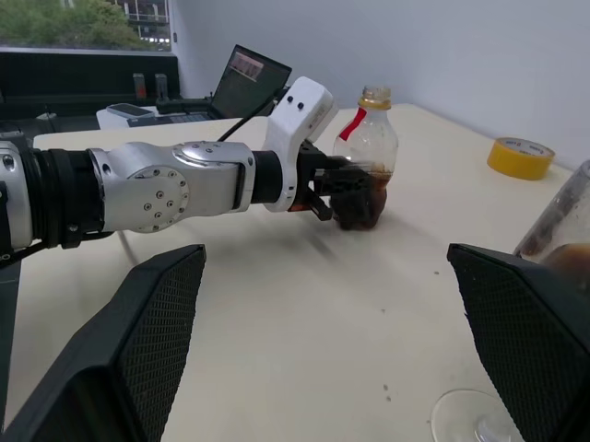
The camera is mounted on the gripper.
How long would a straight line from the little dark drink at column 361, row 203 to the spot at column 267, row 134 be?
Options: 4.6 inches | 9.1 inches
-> 4.6 inches
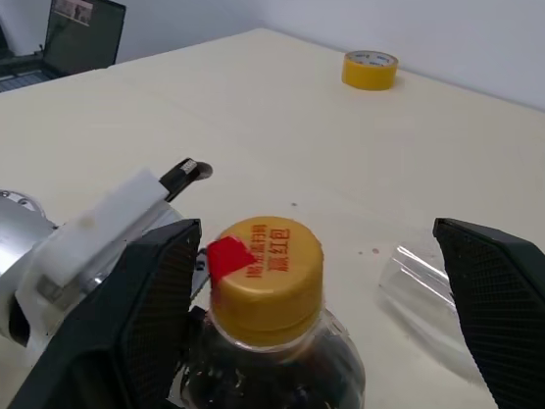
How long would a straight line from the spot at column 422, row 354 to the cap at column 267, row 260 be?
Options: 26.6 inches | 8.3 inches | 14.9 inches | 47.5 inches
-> 8.3 inches
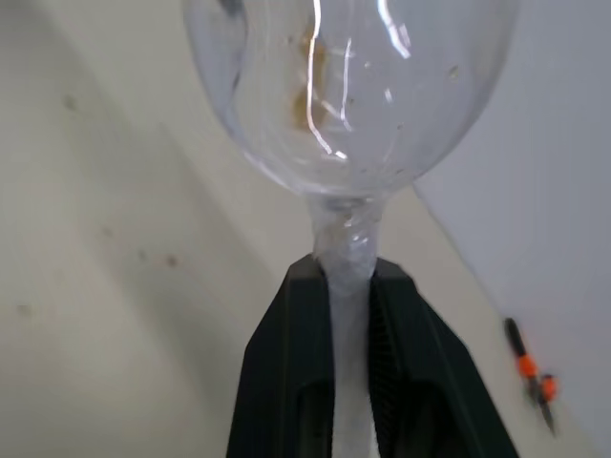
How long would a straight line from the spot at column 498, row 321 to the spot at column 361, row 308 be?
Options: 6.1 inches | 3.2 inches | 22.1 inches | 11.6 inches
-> 22.1 inches
